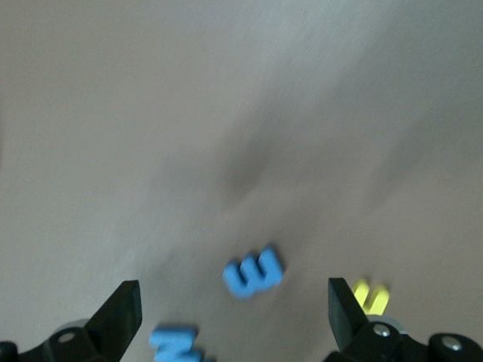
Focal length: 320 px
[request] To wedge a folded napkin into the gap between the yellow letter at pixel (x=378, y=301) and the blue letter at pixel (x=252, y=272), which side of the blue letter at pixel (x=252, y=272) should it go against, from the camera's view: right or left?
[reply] Right
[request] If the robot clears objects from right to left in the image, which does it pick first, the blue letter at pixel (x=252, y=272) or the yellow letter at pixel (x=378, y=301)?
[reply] The yellow letter
